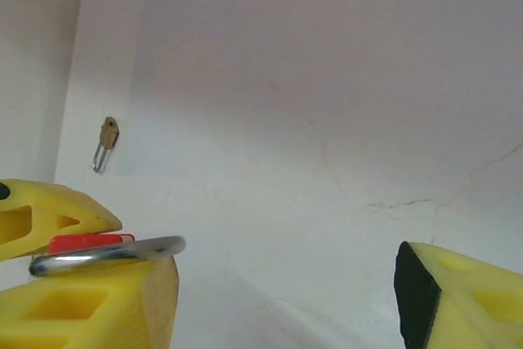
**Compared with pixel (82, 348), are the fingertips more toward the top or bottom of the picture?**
Top.

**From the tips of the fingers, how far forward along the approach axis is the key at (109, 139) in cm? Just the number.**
35.0

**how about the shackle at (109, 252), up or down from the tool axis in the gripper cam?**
up

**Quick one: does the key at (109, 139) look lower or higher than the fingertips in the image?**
Higher.

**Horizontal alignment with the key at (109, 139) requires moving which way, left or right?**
left

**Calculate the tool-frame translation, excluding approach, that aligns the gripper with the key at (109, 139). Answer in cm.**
left 21.1 / down 17.1

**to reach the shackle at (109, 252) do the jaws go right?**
Nope.

